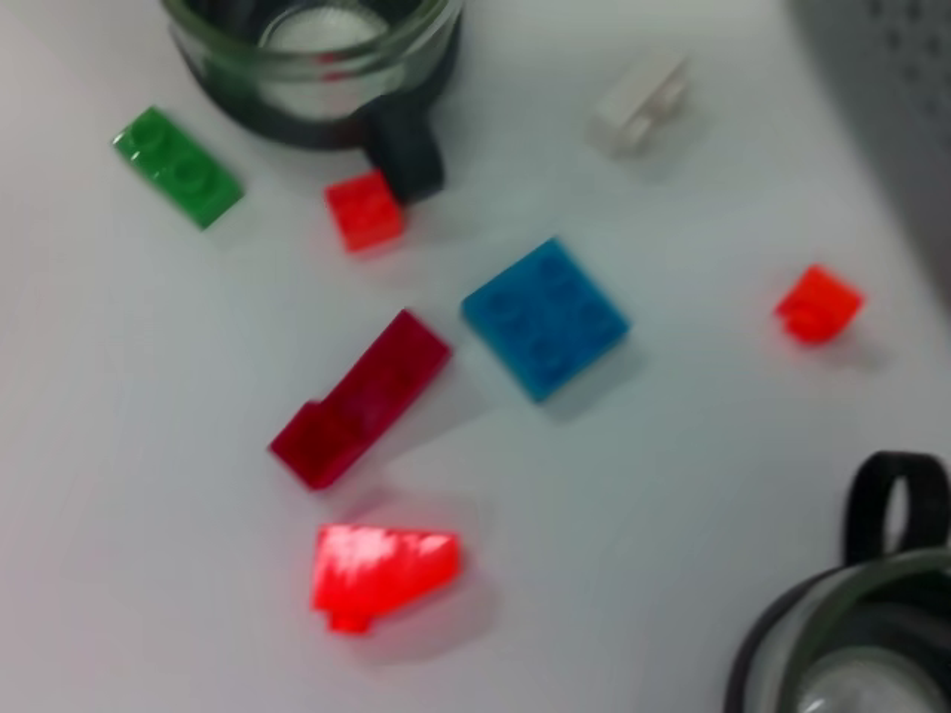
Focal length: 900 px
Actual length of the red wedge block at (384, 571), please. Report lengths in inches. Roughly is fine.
1 inch.
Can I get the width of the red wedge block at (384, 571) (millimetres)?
19 millimetres.
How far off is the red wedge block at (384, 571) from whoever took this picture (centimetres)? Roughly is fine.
21 centimetres.
